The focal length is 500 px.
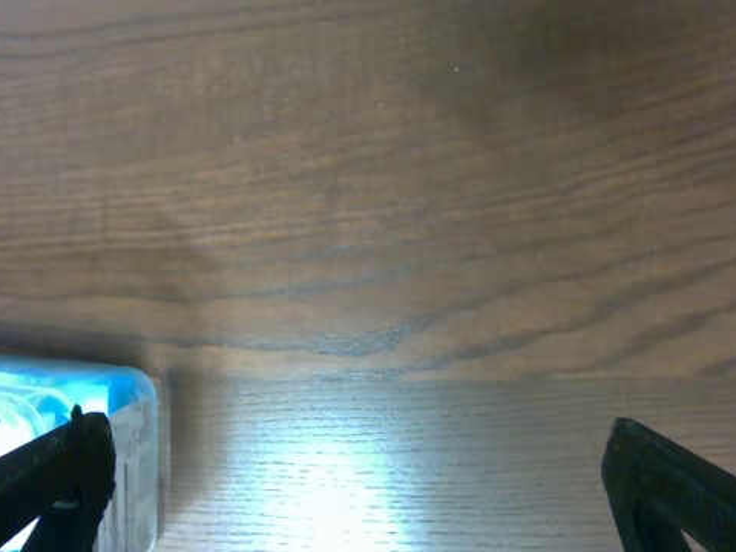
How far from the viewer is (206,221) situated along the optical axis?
0.279 m

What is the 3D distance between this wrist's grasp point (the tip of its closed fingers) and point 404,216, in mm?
176

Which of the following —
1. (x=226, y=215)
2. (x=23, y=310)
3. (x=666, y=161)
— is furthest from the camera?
(x=23, y=310)

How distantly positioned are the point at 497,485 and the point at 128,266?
0.238 m

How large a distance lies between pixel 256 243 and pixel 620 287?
18.6 centimetres

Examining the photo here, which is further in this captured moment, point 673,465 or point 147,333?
point 147,333

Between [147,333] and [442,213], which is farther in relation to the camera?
[147,333]

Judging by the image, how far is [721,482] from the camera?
0.070 metres

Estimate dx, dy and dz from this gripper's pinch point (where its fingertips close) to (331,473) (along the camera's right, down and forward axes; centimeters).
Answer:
(-1.7, 7.2, 17.5)

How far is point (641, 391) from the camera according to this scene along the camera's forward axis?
0.238 metres

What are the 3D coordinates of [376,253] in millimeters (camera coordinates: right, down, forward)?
(4, -12, 261)

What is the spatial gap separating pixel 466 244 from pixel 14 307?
0.280m

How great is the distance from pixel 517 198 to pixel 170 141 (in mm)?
194

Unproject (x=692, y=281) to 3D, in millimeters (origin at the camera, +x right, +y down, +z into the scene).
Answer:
(150, 2, 232)

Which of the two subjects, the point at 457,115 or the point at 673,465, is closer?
the point at 673,465

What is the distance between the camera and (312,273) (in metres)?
0.268

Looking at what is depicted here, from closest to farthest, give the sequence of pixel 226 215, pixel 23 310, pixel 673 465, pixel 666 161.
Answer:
pixel 673 465 < pixel 666 161 < pixel 226 215 < pixel 23 310

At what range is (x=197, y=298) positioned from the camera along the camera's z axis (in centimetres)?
28.2

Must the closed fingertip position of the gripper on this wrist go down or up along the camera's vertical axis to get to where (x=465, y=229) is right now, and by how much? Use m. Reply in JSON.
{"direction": "up", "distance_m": 0.058}

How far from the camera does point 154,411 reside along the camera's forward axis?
0.280 metres

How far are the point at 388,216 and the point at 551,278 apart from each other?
0.086 meters

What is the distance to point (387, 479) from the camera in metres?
0.264

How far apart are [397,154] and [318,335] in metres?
0.104

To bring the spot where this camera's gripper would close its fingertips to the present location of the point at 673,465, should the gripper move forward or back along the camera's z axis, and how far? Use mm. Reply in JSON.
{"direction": "back", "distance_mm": 18}

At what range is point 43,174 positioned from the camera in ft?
0.979

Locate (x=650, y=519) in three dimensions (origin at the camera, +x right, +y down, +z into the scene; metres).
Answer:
(0.048, 0.041, 0.084)

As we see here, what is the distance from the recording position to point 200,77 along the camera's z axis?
276 millimetres
